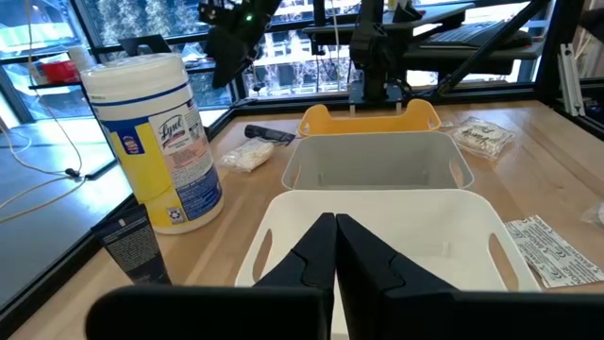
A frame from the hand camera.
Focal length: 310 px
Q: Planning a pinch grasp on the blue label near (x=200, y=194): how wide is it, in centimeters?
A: 6 cm
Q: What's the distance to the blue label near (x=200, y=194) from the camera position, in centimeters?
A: 39 cm
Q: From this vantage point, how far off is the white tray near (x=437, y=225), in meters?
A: 0.29 m
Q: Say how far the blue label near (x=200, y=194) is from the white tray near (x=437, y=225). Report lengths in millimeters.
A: 282 mm
